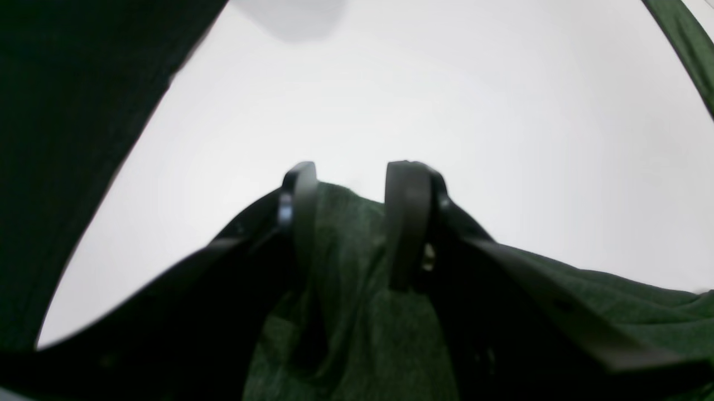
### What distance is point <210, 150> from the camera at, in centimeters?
Estimated at 18.4 cm.

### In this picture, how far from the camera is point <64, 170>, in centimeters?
Point <64, 170> sits about 16.8 cm away.

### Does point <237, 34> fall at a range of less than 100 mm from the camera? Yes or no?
No

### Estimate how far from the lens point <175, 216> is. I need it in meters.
The camera is 0.168 m from point <175, 216>.

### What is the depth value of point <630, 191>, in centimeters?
21.4 cm from the camera.

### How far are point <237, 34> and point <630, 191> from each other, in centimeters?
Roughly 30.4 cm.

